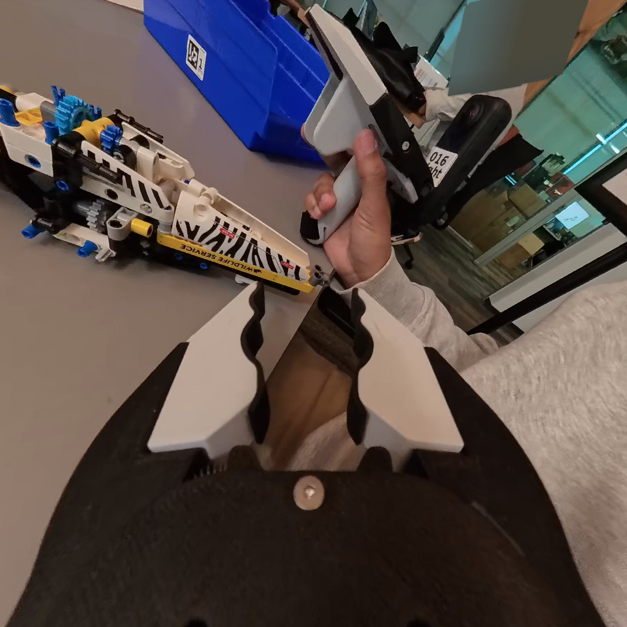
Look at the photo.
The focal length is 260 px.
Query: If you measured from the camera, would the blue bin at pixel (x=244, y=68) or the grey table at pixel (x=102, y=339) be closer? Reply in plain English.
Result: Pretty sure it's the grey table.
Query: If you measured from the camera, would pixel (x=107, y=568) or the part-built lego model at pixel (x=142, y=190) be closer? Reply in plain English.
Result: Pretty sure it's pixel (x=107, y=568).
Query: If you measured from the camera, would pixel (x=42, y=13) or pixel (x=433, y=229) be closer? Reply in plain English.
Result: Pretty sure it's pixel (x=42, y=13).
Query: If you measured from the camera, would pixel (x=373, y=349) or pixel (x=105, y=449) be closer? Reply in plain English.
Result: Pretty sure it's pixel (x=105, y=449).
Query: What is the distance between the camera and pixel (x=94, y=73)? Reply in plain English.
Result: 25.0 cm.
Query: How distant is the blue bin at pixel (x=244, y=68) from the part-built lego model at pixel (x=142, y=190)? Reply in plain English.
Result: Approximately 26.1 cm.
